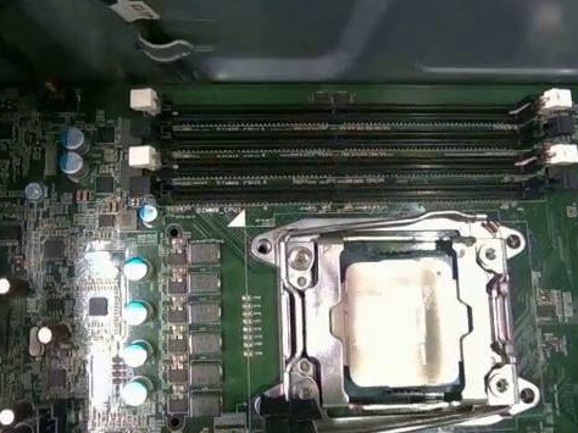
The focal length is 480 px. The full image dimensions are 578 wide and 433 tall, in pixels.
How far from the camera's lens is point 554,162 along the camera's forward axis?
178 mm

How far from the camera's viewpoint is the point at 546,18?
160 mm

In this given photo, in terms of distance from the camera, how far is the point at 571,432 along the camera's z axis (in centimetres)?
18.0

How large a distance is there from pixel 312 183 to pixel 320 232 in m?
0.019

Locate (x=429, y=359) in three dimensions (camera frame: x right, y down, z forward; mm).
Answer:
(49, 50, 170)

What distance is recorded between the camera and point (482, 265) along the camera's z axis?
0.180 m

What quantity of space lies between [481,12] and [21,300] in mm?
181

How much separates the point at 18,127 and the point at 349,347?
0.479 feet

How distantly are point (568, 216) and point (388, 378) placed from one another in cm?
9.7

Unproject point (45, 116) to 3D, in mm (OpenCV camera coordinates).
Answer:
(-92, -38, 177)

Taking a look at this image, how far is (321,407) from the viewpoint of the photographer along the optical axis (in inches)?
6.51

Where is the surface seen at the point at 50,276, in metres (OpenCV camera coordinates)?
(-0.086, 0.021, 0.168)

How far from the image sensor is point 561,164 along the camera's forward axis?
180 mm

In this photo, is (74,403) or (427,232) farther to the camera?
(427,232)

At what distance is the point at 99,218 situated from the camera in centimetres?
17.2

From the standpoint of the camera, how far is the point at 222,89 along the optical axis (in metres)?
0.186

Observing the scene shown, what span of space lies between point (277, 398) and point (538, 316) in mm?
103

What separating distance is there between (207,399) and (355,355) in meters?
0.053

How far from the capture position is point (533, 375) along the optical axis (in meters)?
0.182

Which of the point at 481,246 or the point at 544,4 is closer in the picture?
the point at 544,4
